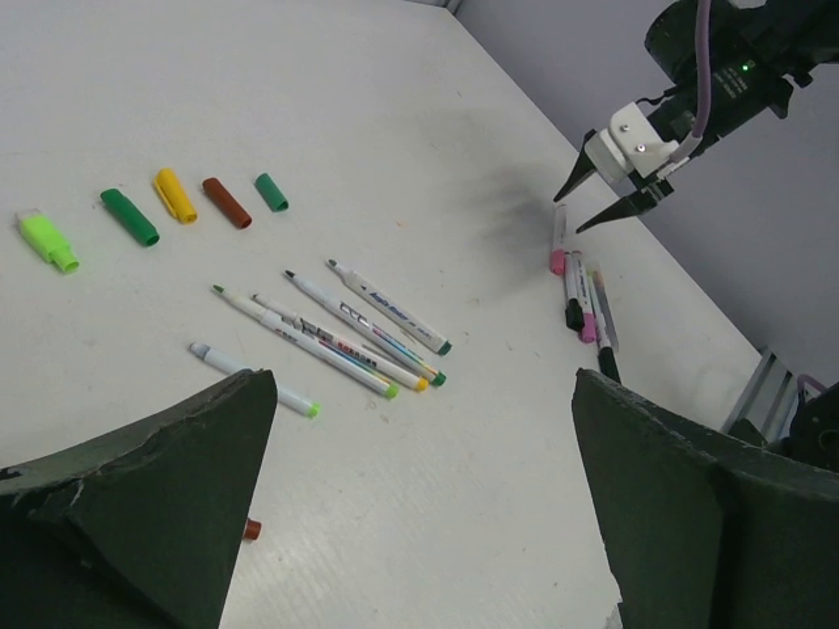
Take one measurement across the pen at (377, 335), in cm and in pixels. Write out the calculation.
Actual size ≈ 13.3 cm
Opposite edges: (288, 271), (442, 383)
Apparent size = sqrt((442 - 288)^2 + (383 - 271)^2) = 190 px
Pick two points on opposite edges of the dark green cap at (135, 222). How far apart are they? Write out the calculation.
Actual size ≈ 4.5 cm
Opposite edges: (105, 191), (155, 243)
Apparent size = sqrt((155 - 105)^2 + (243 - 191)^2) = 72 px
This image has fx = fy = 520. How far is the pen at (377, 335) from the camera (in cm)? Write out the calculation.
Depth = focal length * actual size / apparent size = 520 * 13.3 / 190 = 36.4 cm
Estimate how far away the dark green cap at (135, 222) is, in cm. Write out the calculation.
Depth = focal length * actual size / apparent size = 520 * 4.5 / 72 = 32.5 cm
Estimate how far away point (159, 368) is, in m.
0.280
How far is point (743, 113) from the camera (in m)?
0.430
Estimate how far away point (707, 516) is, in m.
0.077
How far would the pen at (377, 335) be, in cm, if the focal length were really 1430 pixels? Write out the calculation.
Depth = focal length * actual size / apparent size = 1430 * 13.3 / 190 = 100.1 cm
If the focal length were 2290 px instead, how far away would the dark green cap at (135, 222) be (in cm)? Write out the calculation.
Depth = focal length * actual size / apparent size = 2290 * 4.5 / 72 = 143.1 cm
